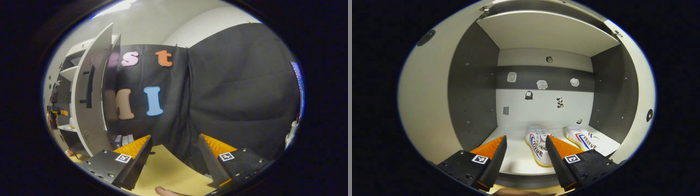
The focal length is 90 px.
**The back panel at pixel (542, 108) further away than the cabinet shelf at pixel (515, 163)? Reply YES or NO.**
YES.

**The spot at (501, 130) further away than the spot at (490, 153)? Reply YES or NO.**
YES.

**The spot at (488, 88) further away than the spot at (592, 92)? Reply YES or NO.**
NO.

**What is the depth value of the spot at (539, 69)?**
~30.6 cm.

